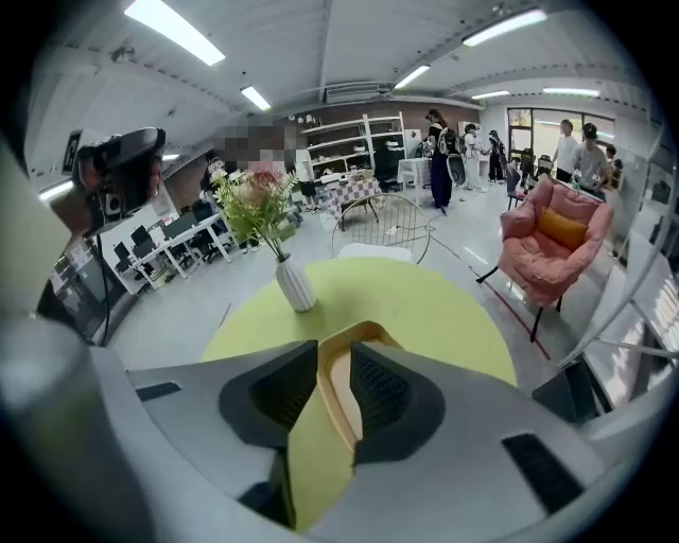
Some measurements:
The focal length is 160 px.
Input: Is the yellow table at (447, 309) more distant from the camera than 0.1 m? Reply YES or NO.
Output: YES.
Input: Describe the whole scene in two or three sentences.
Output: A gripper reaches over a round yellow-green table that holds a tan tray and a white vase of flowers. A pink armchair with a mustard-coloured cushion stands to the right. Behind them, several people stand around a large, bright room with desks, shelves and long ceiling lights.
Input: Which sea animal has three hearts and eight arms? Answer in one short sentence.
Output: The octopus has three hearts and eight arms.
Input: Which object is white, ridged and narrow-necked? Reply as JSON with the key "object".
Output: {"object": "vase"}
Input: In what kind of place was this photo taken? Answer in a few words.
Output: A large indoor workspace
